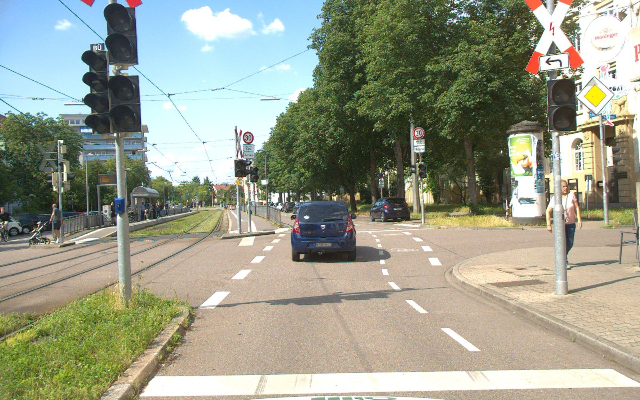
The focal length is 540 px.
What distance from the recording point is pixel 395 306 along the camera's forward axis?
314 inches

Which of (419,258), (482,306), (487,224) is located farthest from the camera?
(487,224)

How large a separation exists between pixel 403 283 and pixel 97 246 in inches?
634

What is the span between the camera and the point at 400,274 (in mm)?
11555

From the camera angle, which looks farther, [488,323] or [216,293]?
[216,293]

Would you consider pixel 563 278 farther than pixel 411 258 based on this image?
No

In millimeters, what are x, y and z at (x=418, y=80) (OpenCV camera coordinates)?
(5208, -6217, 30205)

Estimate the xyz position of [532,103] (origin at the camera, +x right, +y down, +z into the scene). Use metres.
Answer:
(10.78, -4.64, 27.97)

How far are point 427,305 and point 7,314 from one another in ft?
19.9

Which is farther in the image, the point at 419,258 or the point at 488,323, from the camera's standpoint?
the point at 419,258

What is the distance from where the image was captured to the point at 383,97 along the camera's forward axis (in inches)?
1173

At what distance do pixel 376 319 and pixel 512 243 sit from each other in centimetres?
1132

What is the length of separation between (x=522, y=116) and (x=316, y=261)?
16.0 m

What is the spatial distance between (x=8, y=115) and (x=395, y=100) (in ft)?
176

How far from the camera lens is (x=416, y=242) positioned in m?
18.3

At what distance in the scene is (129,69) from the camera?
738 centimetres

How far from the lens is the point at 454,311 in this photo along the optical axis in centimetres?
760

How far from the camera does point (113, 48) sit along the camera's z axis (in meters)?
7.18

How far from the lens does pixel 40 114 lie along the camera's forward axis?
64.9 meters

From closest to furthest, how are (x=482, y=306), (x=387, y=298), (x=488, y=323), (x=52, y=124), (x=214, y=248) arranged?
1. (x=488, y=323)
2. (x=482, y=306)
3. (x=387, y=298)
4. (x=214, y=248)
5. (x=52, y=124)

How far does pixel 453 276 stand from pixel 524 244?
689 cm

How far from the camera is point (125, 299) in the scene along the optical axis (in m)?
7.35

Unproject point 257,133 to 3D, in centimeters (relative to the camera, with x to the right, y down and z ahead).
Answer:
(-336, -299, 2651)
